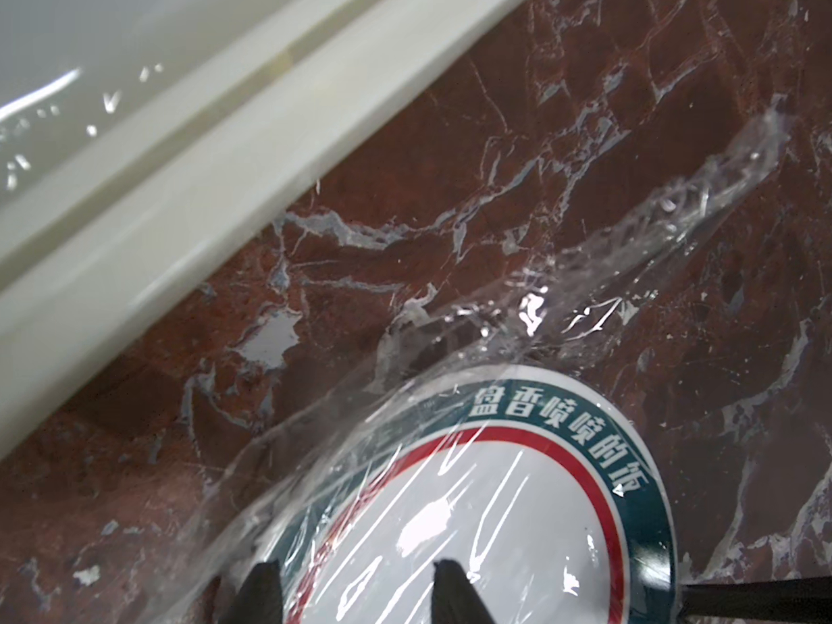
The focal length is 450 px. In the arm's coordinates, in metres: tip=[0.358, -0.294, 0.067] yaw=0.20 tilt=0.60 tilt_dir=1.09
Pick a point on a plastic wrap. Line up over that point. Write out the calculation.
Plastic wrap: pixel (469, 458)
Going straight down, the gripper lands at: (304, 515)
Error right in the image: about 0.063 m
Error up in the image: about 0.007 m
Image right, in the arm's axes = (cos(yaw), sin(yaw)) = (cos(0.20), sin(0.20)) = (0.980, 0.199)
Image up, in the arm's axes = (-sin(yaw), cos(yaw)) = (-0.199, 0.980)
Move = error right * image right + error up * image up = 0.063 * (0.980, 0.199) + 0.007 * (-0.199, 0.980) = (0.060, 0.019) m
New position = tip + move = (0.358, -0.294) + (0.060, 0.019) = (0.418, -0.275) m
Distance to move = sqrt(0.060^2 + 0.019^2) = 0.063 m
Lined up to begin with (within 0.02 m)? 0.063 >= 0.02, so no
